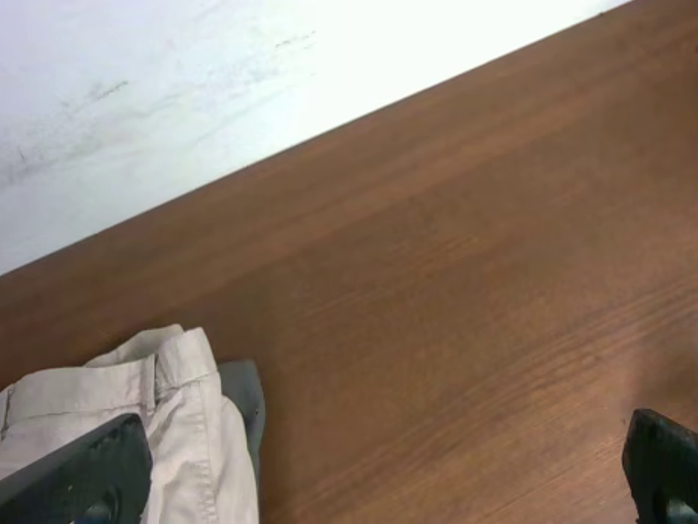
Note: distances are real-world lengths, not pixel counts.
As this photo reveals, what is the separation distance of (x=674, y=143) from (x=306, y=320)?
1.609 ft

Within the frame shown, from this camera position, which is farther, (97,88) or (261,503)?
(97,88)

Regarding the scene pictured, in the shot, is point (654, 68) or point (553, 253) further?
point (654, 68)

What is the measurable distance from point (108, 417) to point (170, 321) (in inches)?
5.51

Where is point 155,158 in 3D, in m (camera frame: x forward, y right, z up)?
(0.590, -0.223, 0.120)

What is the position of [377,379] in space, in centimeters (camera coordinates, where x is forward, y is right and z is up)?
(49.2, 3.0, -11.8)

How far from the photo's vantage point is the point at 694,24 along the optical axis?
65.6cm

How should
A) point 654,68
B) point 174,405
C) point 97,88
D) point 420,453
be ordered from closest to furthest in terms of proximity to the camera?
point 174,405
point 420,453
point 97,88
point 654,68

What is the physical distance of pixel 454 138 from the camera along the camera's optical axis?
2.046ft

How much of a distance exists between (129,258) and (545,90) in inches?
22.61

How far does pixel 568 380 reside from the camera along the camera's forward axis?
1.505 feet

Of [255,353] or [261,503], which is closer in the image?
[261,503]

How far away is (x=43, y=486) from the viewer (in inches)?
2.79

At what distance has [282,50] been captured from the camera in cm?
54.4

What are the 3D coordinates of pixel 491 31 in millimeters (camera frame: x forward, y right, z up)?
(640, 190, 308)

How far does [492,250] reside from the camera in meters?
0.539

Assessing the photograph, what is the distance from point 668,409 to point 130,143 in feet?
2.012

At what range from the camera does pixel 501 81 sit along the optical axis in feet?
2.161

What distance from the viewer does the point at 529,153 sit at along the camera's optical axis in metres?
0.594

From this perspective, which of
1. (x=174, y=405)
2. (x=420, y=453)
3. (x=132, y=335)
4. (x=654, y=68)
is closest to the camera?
(x=174, y=405)

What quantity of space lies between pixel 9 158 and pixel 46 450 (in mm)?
295

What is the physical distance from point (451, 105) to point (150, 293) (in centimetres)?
44.6

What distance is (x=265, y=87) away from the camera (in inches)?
22.51
